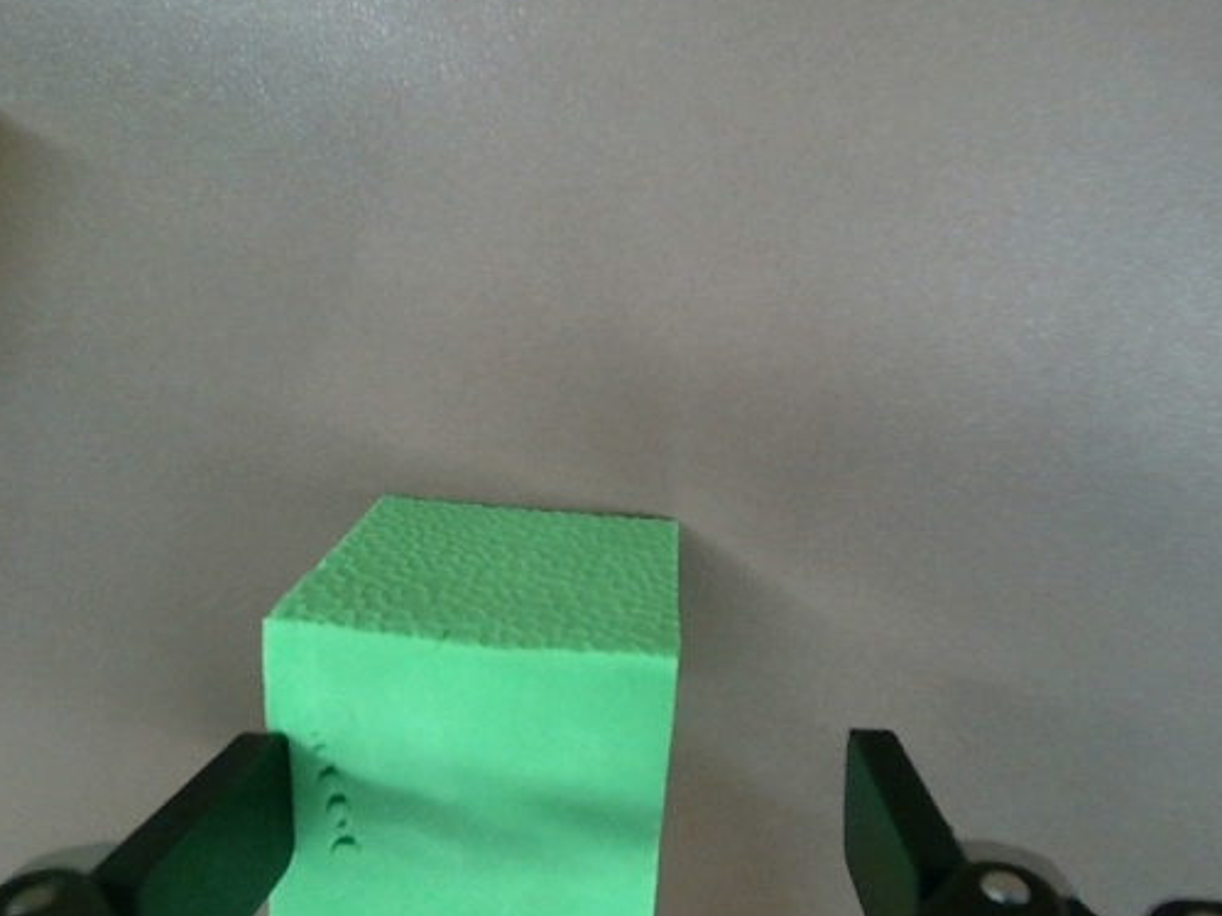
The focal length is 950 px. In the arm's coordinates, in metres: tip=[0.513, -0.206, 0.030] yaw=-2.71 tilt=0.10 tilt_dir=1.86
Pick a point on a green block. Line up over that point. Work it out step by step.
Green block: pixel (476, 767)
Where the gripper would land: (567, 783)
Gap right in the picture: about -0.011 m
Gap up in the picture: about 0.016 m
Picture right, in the arm's axes = (cos(yaw), sin(yaw)) = (cos(-2.71), sin(-2.71)) = (-0.908, -0.418)
Picture up, in the arm's axes = (-sin(yaw), cos(yaw)) = (0.418, -0.908)
Move = gap right * picture right + gap up * picture up = -0.011 * (-0.908, -0.418) + 0.016 * (0.418, -0.908) = (0.017, -0.010) m
Target = tip + move = (0.513, -0.206) + (0.017, -0.010) = (0.530, -0.216) m
Length of the move = sqrt(0.017^2 + (-0.010)^2) = 0.01972 m
Lined up before the move (within 0.02 m)? 0.01972 < 0.02, so yes
